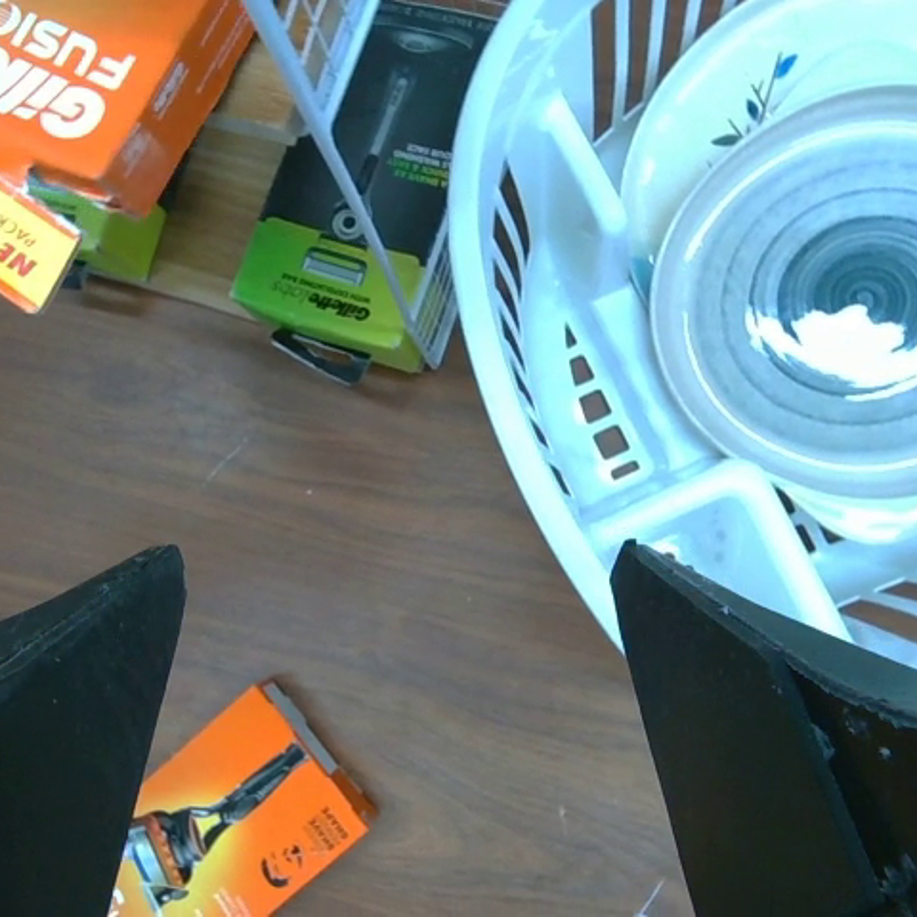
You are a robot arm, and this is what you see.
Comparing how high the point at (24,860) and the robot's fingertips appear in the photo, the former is lower.
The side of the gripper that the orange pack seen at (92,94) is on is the left.
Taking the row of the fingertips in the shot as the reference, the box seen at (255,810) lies below it.
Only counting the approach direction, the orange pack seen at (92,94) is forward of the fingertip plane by 8.7 centimetres.
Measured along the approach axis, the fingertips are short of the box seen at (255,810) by 3.6 centimetres.
